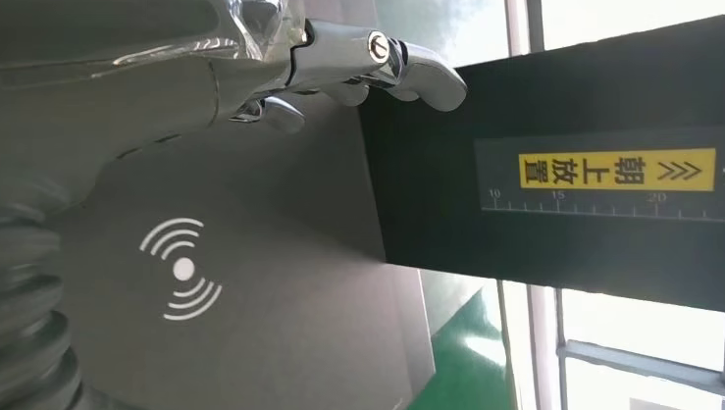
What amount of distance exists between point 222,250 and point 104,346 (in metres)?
0.071

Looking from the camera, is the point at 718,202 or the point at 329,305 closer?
the point at 718,202

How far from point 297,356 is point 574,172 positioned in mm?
206

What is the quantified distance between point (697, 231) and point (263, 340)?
0.791 feet

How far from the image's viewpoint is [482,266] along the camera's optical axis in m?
0.291

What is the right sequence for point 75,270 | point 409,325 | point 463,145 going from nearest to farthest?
point 75,270 < point 463,145 < point 409,325

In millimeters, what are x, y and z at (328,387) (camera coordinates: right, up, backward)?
(-25, -134, -308)

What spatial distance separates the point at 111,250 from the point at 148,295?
0.094 feet

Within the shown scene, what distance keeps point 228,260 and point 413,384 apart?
0.249m

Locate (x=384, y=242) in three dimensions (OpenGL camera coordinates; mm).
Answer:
(18, -31, -348)

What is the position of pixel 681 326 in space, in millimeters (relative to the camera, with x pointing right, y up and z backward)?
(1470, -559, -1947)

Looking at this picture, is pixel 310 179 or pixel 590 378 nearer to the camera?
pixel 310 179

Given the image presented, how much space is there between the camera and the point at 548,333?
2209mm

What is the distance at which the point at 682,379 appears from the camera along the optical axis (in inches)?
76.46

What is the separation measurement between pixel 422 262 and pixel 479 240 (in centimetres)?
5.4

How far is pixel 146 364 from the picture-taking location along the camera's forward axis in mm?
199

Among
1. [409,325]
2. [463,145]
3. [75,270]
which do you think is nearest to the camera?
[75,270]

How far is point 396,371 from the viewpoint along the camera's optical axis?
0.380 meters

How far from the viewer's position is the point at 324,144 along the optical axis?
0.294m

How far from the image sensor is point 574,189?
0.781 ft

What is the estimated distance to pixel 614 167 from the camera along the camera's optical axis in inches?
8.74

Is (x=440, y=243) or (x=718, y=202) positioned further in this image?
(x=440, y=243)

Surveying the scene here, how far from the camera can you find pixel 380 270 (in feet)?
1.166
